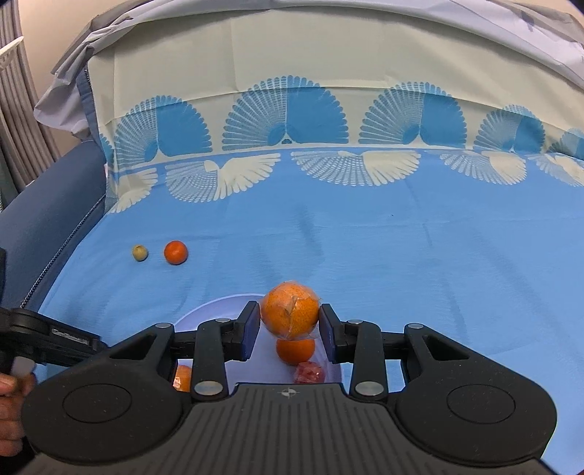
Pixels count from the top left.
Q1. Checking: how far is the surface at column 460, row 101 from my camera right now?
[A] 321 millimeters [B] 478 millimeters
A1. [B]

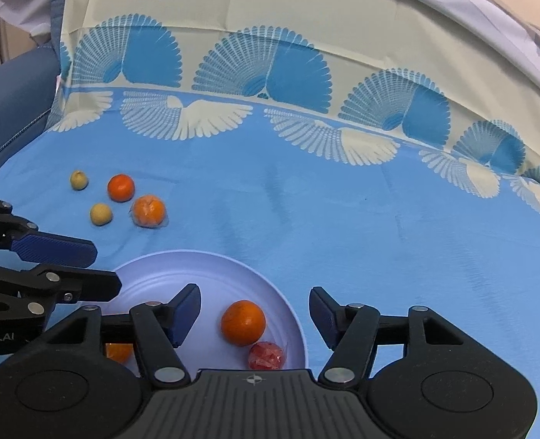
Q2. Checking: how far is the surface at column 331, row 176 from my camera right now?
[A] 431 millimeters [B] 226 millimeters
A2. [A]

